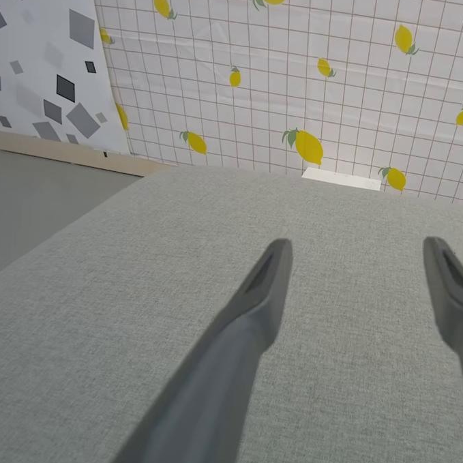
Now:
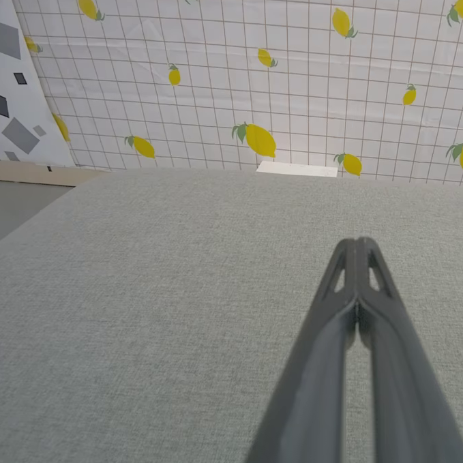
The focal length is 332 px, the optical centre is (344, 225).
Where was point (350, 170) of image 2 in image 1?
[393, 184]
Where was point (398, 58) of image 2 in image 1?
[456, 78]
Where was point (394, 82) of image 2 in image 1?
[449, 101]
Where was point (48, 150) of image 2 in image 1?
[106, 136]
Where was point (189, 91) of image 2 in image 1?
[247, 94]
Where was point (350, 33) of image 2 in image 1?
[411, 50]
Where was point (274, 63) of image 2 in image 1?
[332, 73]
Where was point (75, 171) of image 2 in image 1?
[129, 159]
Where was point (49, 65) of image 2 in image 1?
[119, 57]
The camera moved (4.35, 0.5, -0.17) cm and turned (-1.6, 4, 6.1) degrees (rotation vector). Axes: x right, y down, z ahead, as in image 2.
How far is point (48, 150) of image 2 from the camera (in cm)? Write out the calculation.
Match in image 1: (106, 136)
Lens distortion: too large to triangulate
Estimated depth ≈ 96.7 cm
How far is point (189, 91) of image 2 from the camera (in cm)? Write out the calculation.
Match in image 1: (247, 94)
Lens distortion: small
Corrected for the turn = (247, 94) rotated by (1.6, -4, -6.1) degrees = (206, 93)
Parallax in x = 206 - 189 = 17 px
Pixels from centre = 206 - 344 = -138 px
Depth = (focal length · move right - pixels from centre · move ahead) / parallax = (332 · 4.35 - (-138) · (-0.17)) / 17 = (1444.2 - 23.46) / 17 = 1420.74 / 17 = 83.6 cm
